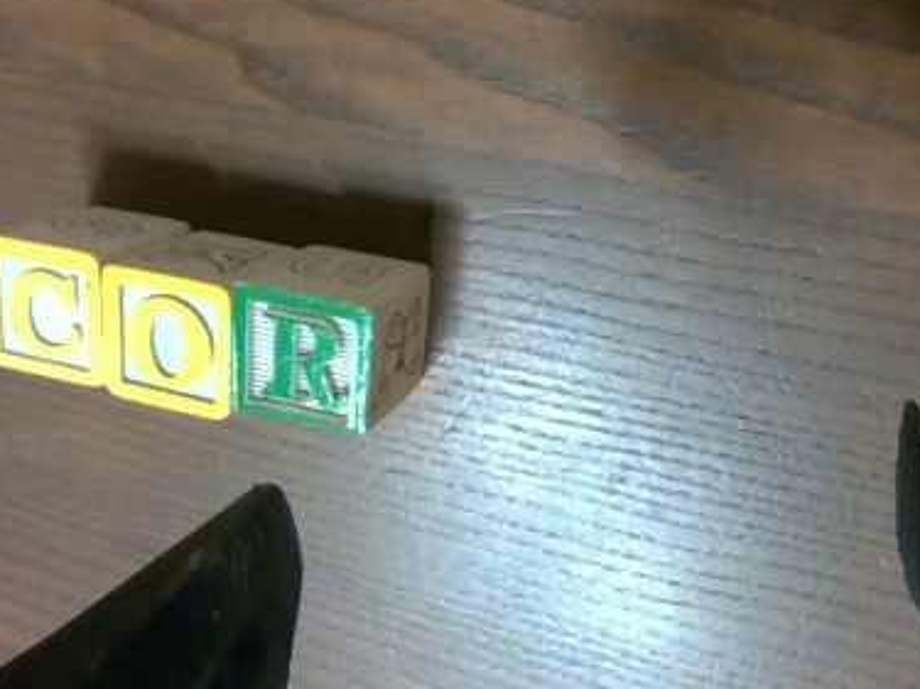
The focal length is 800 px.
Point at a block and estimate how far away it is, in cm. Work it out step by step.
Position in the image: (45, 256)
Endpoints: (56, 379), (87, 210)
Span in the image = √((87 − 56)² + (379 − 210)²) = 172 px
True span ≈ 3.8 cm
Depth = focal length × true span ÷ span in the image = 800 × 3.8 ÷ 172 = 17.7 cm
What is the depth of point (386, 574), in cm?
20.2
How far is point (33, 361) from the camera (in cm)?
17.0
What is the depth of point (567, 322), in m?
0.175
